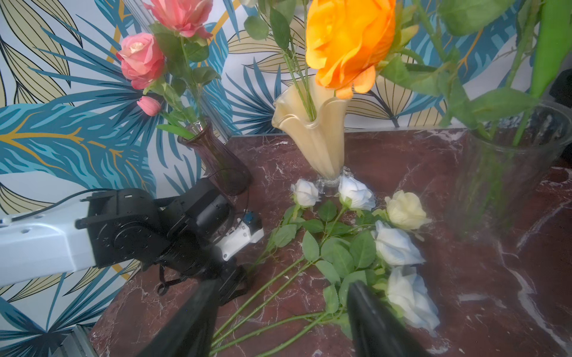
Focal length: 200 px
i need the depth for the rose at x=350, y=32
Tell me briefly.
12.4 cm from the camera.
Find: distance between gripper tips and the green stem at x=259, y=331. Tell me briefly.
34.6 cm, roughly.
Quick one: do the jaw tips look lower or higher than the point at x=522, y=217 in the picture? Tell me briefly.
In the picture, the jaw tips appear lower than the point at x=522, y=217.
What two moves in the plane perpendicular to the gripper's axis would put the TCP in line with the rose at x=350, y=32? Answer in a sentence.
Shift 4.2 cm right and 10.6 cm up.
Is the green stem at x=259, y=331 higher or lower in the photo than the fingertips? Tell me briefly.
In the photo, the green stem at x=259, y=331 appears lower than the fingertips.
